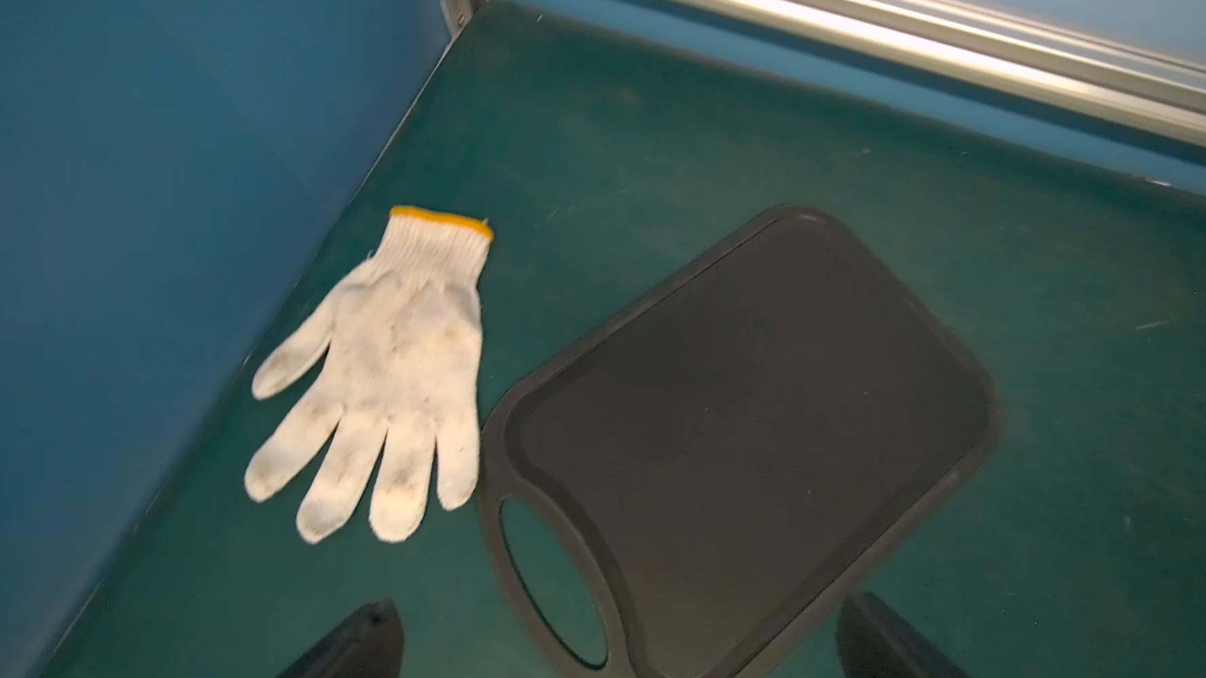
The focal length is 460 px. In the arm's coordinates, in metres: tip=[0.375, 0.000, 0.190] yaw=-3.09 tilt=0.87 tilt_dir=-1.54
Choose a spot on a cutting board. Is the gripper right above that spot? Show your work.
Cutting board: at (747, 441)
Spot straight below the gripper: (616, 561)
Error right in the image ≈ 0.079 m
Error up in the image ≈ 0.061 m
Image right, in the arm's axes = (cos(yaw), sin(yaw)) = (cos(-3.09), sin(-3.09)) = (-0.999, -0.052)
Image up, in the arm's axes = (-sin(yaw), cos(yaw)) = (0.052, -0.999)
Move = error right × image right + error up × image up = 0.079 × (-0.999, -0.052) + 0.061 × (0.052, -0.999) = (-0.076, -0.065) m
Target = tip + move = (0.375, 0.000) + (-0.076, -0.065) = (0.299, -0.065) m
Length of the move = √((-0.076)² + (-0.065)²) = 0.100 m
Lined up (within 0.02 m)? 0.100 ≥ 0.02, so no
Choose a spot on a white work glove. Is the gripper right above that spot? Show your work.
White work glove: at (394, 356)
Spot straight below the gripper: (616, 561)
Error right in the image ≈ -0.140 m
Error up in the image ≈ 0.110 m
Image right, in the arm's axes = (cos(yaw), sin(yaw)) = (cos(-3.09), sin(-3.09)) = (-0.999, -0.052)
Image up, in the arm's axes = (-sin(yaw), cos(yaw)) = (0.052, -0.999)
Move = error right × image right + error up × image up = -0.140 × (-0.999, -0.052) + 0.110 × (0.052, -0.999) = (0.146, -0.103) m
Target = tip + move = (0.375, 0.000) + (0.146, -0.103) = (0.521, -0.103) m
Length of the move = √(0.146² + (-0.103)²) = 0.179 m
Lined up (within 0.02 m)? 0.179 ≥ 0.02, so no
